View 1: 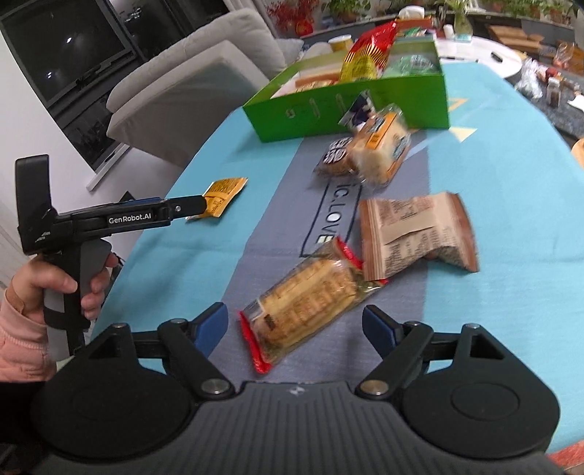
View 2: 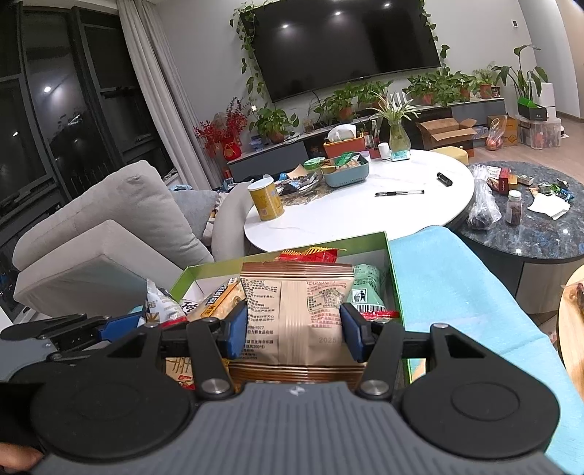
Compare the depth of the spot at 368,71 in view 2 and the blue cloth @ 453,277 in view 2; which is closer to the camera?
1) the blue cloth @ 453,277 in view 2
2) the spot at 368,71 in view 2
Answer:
1
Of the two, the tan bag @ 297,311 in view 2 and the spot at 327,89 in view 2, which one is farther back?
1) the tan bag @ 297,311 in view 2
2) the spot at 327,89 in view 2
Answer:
2
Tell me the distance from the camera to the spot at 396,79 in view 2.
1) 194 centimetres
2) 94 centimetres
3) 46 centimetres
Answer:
1
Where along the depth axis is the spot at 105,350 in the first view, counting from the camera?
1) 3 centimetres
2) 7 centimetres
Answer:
2
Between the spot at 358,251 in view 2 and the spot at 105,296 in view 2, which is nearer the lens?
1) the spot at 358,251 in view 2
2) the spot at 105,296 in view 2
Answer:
1
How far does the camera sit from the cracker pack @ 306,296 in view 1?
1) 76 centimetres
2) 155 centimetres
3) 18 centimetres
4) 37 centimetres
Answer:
3
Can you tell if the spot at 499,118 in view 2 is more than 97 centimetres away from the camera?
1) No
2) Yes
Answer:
2
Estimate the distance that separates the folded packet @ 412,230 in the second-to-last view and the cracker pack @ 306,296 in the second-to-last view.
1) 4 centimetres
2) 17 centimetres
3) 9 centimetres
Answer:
3
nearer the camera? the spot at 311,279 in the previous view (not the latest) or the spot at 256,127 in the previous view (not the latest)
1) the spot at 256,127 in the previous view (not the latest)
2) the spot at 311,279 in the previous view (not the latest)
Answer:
2
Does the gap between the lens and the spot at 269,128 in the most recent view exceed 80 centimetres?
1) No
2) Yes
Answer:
2
